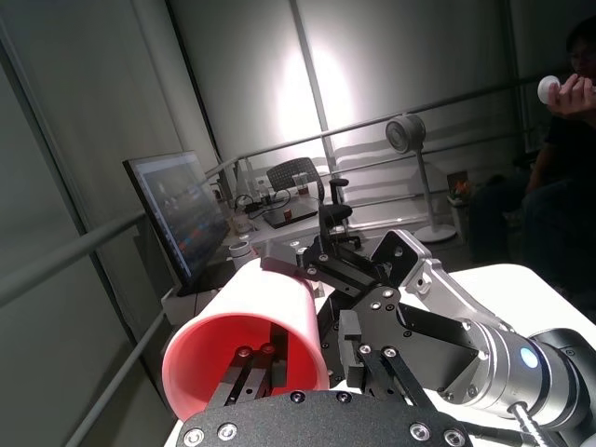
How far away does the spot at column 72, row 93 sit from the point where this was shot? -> About 1372 mm
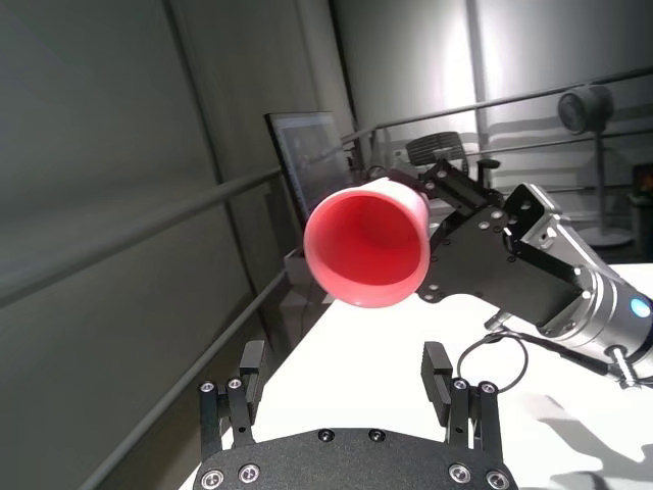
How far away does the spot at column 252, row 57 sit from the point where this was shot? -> About 1753 mm
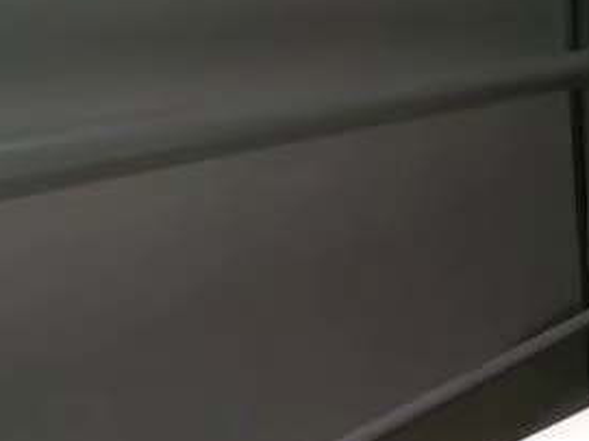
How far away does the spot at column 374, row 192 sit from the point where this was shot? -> About 1164 mm
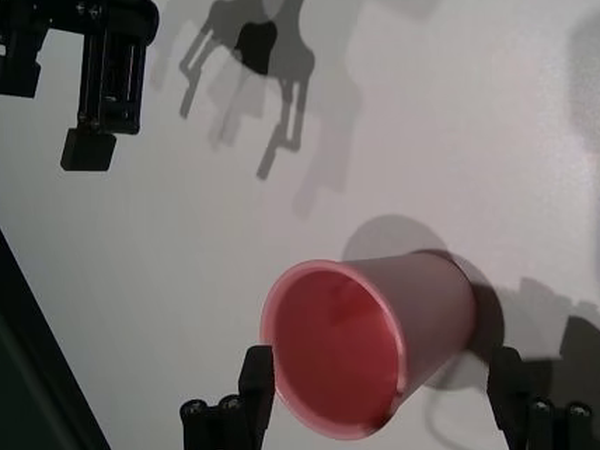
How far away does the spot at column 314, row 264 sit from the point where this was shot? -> About 207 mm
